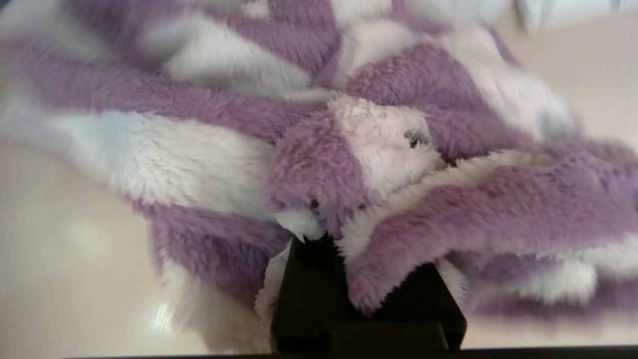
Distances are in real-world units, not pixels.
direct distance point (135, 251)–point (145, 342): 1.6 inches
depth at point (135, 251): 5.7 inches
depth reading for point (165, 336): 5.4 inches
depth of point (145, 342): 5.4 inches
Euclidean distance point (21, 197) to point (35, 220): 0.5 inches
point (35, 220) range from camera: 5.7 inches
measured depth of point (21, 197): 5.7 inches
